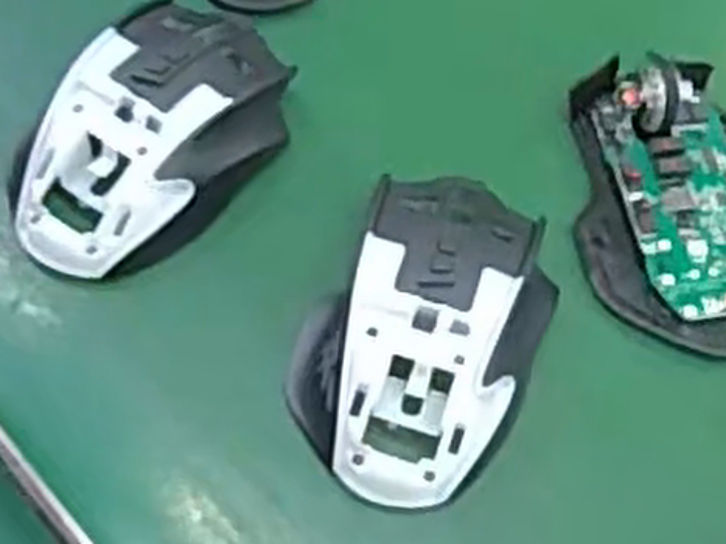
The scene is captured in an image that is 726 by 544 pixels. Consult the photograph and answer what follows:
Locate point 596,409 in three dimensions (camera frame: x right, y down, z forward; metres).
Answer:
(0.079, 0.047, 0.426)

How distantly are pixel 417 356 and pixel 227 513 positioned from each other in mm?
79

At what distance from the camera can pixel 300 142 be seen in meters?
0.457

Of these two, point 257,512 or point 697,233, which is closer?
point 257,512

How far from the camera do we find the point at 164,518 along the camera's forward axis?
39.8 centimetres

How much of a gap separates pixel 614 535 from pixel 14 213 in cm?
23.2

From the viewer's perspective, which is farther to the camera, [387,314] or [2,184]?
[2,184]

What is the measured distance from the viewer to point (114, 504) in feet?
1.306

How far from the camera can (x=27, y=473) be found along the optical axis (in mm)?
395

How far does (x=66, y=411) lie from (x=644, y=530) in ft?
0.648

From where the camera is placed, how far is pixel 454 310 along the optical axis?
0.396 m

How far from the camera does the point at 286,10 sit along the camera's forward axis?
0.486m

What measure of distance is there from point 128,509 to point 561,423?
5.78 inches

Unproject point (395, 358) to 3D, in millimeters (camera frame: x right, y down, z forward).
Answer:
(10, 27, 394)

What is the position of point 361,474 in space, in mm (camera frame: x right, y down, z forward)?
(-1, 64, 394)

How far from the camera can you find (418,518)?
1.334 feet

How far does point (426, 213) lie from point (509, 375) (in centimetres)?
6.3

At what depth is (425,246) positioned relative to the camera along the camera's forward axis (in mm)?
407

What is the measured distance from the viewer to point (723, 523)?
1.386ft

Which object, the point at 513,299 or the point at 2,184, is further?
the point at 2,184

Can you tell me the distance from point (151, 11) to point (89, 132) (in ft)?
0.201
